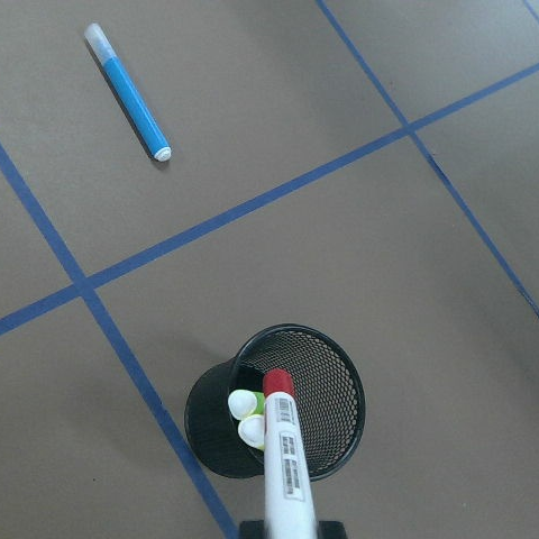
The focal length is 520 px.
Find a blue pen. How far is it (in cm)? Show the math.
Pixel: (146, 124)
Opposite edges: (89, 26), (166, 159)
Apparent size = √((166 - 89)² + (159 - 26)²) = 154 px
True size ≈ 13.5 cm
Distance from the camera = focal length × true size / apparent size = 520 × 13.5 / 154 = 45.6 cm
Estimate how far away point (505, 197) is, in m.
0.60
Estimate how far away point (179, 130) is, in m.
0.45
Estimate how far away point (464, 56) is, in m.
0.68
